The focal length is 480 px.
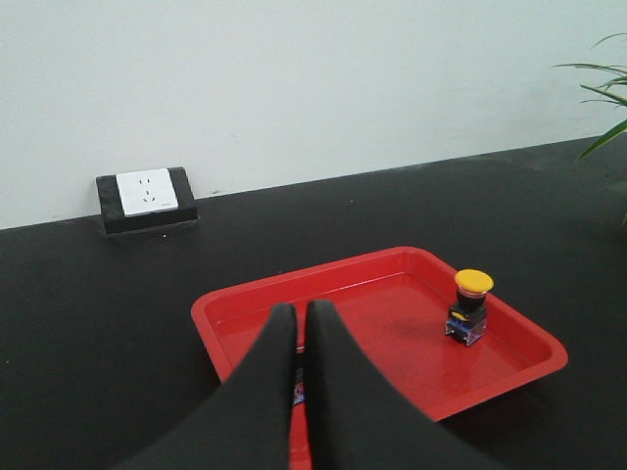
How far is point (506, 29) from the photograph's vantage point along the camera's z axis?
1.063 metres

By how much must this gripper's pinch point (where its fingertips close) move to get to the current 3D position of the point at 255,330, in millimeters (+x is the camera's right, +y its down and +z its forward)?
(-56, 103, 433)

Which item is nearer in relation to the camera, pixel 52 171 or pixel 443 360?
pixel 443 360

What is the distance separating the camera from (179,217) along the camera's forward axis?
81.6 centimetres

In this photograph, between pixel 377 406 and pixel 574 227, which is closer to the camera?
pixel 377 406

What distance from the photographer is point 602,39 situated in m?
1.204

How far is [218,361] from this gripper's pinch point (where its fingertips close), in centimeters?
36.9

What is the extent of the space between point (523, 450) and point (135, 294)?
0.466m

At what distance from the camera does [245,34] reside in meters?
0.835

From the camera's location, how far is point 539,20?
1092mm

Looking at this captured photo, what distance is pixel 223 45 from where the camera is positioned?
826 millimetres

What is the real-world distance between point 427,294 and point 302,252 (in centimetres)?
19.8

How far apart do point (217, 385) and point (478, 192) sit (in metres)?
0.676

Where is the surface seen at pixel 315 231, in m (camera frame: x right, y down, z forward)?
(0.020, 0.029, 0.795)

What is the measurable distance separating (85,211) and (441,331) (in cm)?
62.1

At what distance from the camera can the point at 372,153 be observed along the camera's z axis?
1.049 meters

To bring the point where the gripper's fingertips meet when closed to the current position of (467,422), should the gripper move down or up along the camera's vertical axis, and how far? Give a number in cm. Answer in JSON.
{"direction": "down", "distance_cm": 16.0}

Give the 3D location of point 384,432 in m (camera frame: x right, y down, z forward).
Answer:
(0.011, 0.030, 0.066)

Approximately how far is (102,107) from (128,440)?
1.790ft

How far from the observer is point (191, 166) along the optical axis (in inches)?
34.99

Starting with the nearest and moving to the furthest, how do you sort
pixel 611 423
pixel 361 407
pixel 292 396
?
1. pixel 361 407
2. pixel 292 396
3. pixel 611 423

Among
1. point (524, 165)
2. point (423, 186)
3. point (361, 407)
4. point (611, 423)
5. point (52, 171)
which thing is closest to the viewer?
point (361, 407)

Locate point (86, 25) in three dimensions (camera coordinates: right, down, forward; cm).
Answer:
(-32.6, -28.4, 73.2)

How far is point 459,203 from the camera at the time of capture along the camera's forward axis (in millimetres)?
909

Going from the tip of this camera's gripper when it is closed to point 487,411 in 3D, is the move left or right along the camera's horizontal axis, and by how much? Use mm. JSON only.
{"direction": "right", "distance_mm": 172}

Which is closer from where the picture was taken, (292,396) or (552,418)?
(292,396)

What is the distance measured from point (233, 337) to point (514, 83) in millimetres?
944
